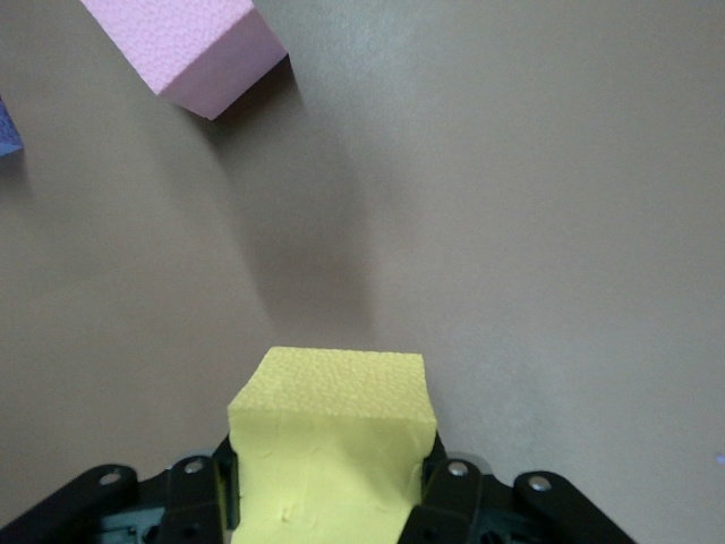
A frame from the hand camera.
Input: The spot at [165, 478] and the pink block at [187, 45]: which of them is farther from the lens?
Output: the pink block at [187, 45]
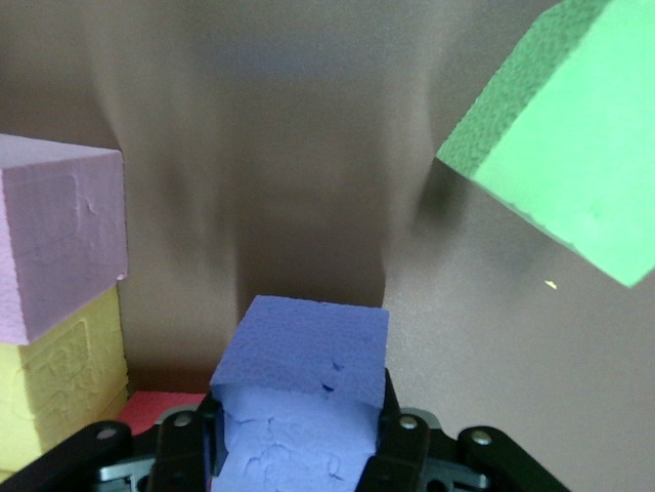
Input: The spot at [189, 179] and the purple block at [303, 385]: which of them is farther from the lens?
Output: the spot at [189, 179]
